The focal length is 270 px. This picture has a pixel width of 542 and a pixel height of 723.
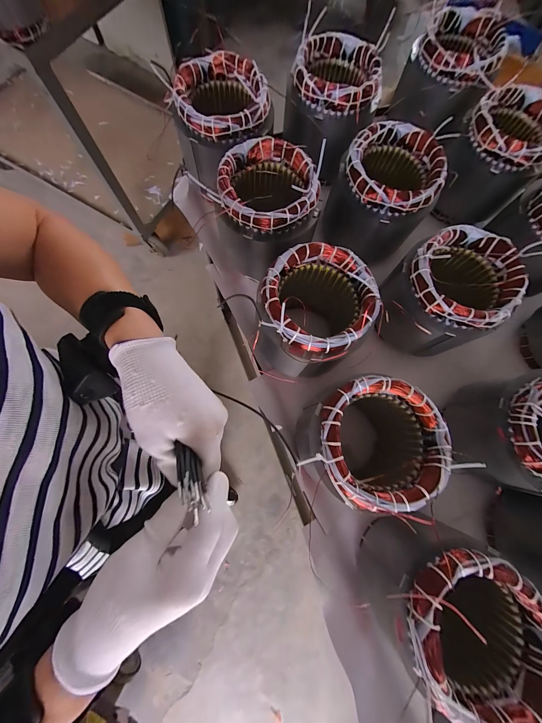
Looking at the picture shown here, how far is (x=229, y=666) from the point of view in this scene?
42.27 inches

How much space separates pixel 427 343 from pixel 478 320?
76 mm

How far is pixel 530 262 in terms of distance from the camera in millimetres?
425

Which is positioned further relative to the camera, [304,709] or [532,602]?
[304,709]

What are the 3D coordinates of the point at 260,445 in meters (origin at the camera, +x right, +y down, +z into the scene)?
(-0.050, 0.393, 1.269)

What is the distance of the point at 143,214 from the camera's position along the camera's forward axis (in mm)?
1262

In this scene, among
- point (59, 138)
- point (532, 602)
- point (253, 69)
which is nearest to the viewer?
point (532, 602)

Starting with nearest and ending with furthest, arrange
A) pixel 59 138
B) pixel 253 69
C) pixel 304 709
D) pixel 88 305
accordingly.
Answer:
1. pixel 88 305
2. pixel 253 69
3. pixel 304 709
4. pixel 59 138

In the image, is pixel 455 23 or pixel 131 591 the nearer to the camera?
pixel 131 591

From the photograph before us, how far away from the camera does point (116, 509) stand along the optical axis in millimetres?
347

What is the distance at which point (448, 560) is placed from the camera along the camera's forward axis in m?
0.273

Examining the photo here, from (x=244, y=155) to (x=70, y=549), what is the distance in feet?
1.595

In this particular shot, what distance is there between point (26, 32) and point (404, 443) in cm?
117.0

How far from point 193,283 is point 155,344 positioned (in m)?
1.266

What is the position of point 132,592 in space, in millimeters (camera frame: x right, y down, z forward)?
(-88, 147, 173)

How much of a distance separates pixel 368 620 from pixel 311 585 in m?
0.906

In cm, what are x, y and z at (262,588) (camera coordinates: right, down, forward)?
(-3.4, 92.7, 110.9)

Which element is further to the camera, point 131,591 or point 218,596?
point 218,596

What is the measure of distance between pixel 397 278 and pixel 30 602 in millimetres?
491

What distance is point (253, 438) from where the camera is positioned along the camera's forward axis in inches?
50.36

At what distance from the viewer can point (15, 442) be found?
177 mm

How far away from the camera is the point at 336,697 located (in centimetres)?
106.7

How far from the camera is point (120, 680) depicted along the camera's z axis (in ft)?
3.150
